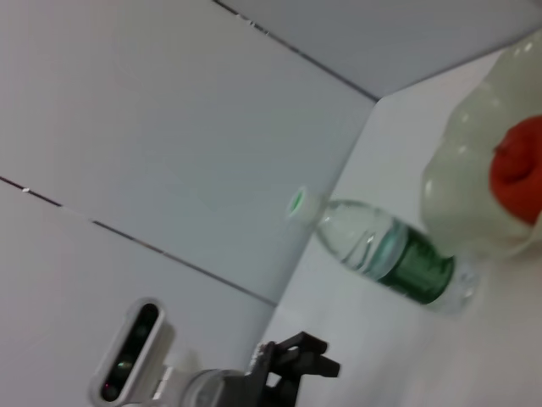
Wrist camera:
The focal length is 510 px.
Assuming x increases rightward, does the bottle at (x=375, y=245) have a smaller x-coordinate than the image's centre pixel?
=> No.
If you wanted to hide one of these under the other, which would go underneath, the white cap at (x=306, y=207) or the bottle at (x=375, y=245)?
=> The white cap.
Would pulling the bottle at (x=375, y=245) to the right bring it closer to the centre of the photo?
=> No.
